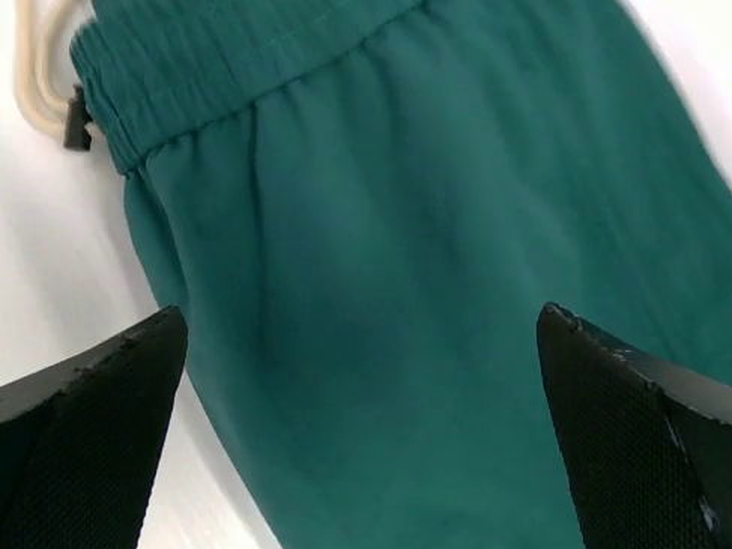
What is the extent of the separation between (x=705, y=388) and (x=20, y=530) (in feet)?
0.337

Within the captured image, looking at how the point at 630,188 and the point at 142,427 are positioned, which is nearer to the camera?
the point at 142,427

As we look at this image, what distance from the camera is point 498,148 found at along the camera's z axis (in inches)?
8.51

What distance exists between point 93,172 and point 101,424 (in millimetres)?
147

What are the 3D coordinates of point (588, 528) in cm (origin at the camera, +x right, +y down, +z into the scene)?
(4.5, 5.1, 11.8)

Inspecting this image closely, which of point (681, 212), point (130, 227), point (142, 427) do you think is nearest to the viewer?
point (142, 427)

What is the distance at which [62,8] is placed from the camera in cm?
21.7

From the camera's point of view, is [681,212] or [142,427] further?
[681,212]

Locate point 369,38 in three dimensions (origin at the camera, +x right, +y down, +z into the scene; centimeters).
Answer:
(0.1, -8.6, 20.6)

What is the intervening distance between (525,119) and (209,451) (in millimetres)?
179

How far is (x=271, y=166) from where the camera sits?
0.650 feet

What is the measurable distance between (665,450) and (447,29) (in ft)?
0.569

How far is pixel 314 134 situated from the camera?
0.201m

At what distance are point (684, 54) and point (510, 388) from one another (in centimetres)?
19.2

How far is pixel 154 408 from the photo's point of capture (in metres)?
0.128

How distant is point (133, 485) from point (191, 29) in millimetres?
148

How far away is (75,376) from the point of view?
0.097 meters

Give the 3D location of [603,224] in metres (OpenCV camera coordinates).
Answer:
(0.096, -0.020, 0.234)

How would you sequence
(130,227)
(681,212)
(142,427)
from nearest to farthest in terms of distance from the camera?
(142,427) < (130,227) < (681,212)

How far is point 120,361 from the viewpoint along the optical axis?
0.363ft

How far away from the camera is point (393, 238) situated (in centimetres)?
20.9

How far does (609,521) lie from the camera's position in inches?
4.27

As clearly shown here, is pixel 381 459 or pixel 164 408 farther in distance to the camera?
pixel 381 459
